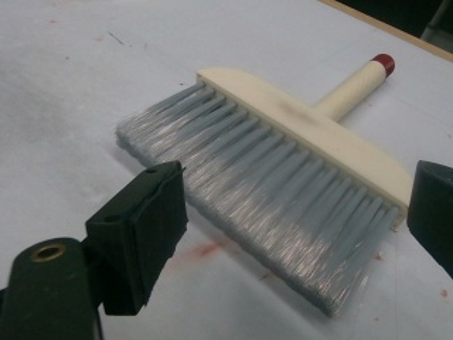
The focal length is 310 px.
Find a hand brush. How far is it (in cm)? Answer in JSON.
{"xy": [300, 190], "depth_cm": 16.3}
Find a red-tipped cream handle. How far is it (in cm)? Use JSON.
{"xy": [344, 97], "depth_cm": 23.4}
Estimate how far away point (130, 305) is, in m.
0.068
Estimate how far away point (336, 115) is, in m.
0.220
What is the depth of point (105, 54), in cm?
23.7
